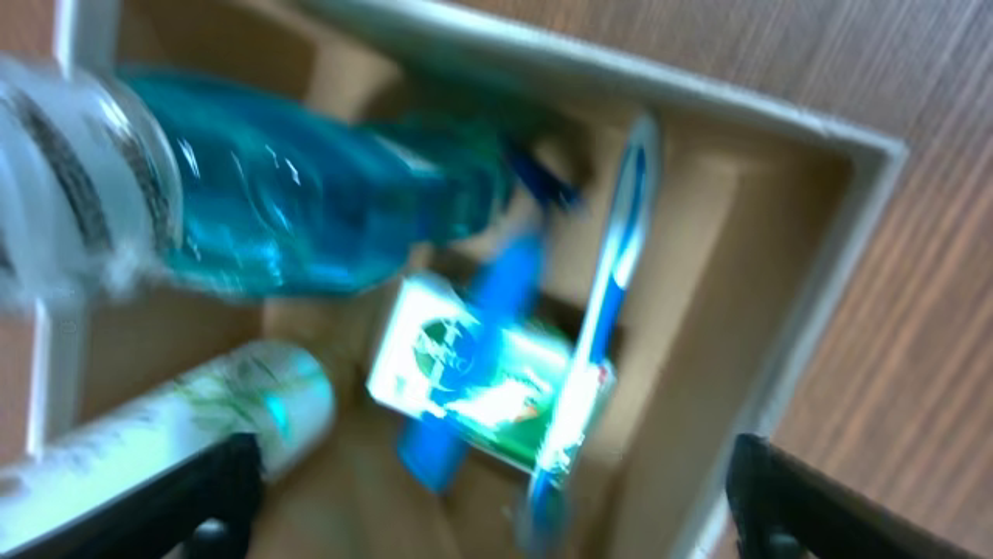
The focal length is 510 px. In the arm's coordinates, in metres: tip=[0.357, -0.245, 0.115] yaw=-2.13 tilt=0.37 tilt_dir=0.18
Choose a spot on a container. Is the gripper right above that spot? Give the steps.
Container: at (730, 222)
Where the gripper would land: (569, 309)
Offset right in the image ≈ 0.060 m
Offset up in the image ≈ 0.038 m
Image right, in the arm's axes = (cos(yaw), sin(yaw)) = (cos(-2.13), sin(-2.13)) = (-0.531, -0.848)
Image up, in the arm's axes = (-sin(yaw), cos(yaw)) = (0.848, -0.531)
Move = offset right * image right + offset up * image up = 0.060 * (-0.531, -0.848) + 0.038 * (0.848, -0.531) = (0.000, -0.071) m
New position = tip + move = (0.357, -0.245) + (0.000, -0.071) = (0.357, -0.316) m
Distance to move = sqrt(0.000^2 + (-0.071)^2) = 0.071 m
Lined up (within 0.02 m)? 0.071 >= 0.02, so no
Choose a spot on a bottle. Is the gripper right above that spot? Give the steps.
Bottle: at (315, 194)
Where the gripper would land: (569, 309)
Offset right in the image ≈ -0.034 m
Offset up in the image ≈ 0.048 m
Image right, in the arm's axes = (cos(yaw), sin(yaw)) = (cos(-2.13), sin(-2.13)) = (-0.531, -0.848)
Image up, in the arm's axes = (-sin(yaw), cos(yaw)) = (0.848, -0.531)
Move = offset right * image right + offset up * image up = -0.034 * (-0.531, -0.848) + 0.048 * (0.848, -0.531) = (0.059, 0.003) m
New position = tip + move = (0.357, -0.245) + (0.059, 0.003) = (0.416, -0.242) m
Distance to move = sqrt(0.059^2 + 0.003^2) = 0.059 m
Lined up (within 0.02 m)? 0.059 >= 0.02, so no
